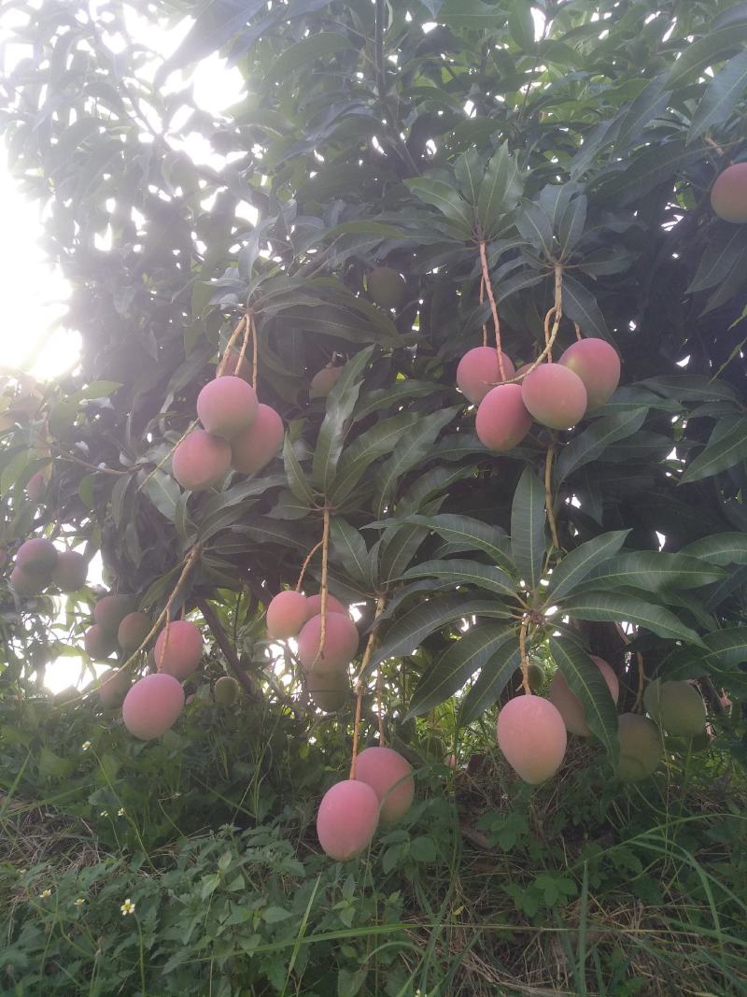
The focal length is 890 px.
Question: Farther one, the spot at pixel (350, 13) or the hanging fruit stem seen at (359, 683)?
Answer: spot at pixel (350, 13)

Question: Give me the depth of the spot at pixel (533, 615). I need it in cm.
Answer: 113.3

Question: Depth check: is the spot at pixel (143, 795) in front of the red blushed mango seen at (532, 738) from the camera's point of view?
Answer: no

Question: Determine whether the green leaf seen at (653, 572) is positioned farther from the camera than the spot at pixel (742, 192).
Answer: no

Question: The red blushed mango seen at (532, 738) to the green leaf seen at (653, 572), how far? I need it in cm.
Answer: 24.6

